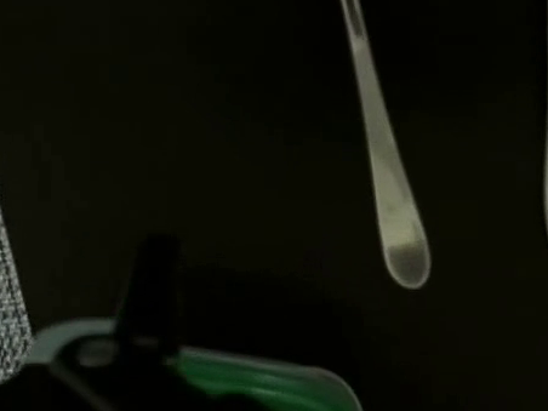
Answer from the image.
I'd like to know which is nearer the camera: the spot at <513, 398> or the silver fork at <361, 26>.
silver fork at <361, 26>
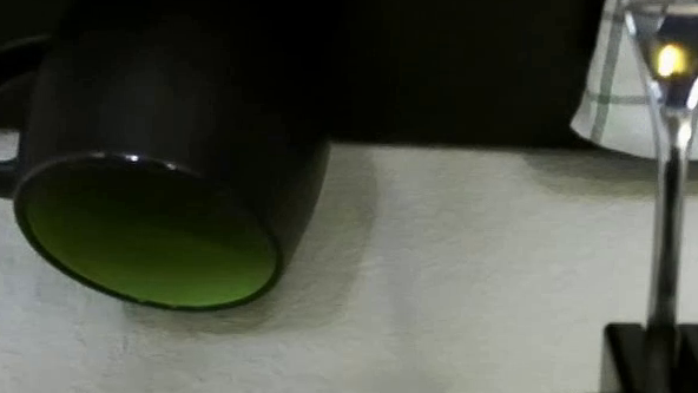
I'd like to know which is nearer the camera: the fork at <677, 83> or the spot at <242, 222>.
fork at <677, 83>
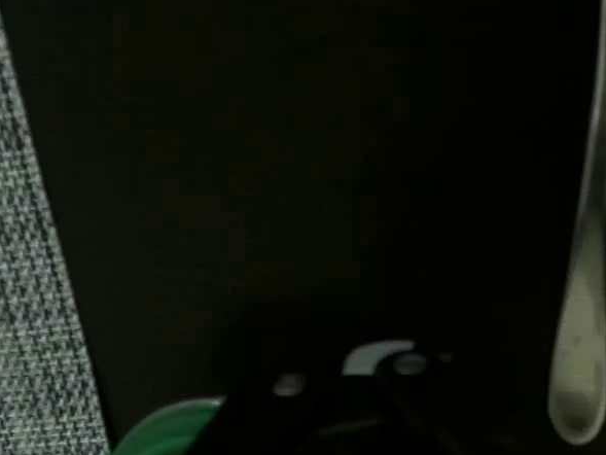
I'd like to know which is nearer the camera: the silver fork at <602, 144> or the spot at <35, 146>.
silver fork at <602, 144>
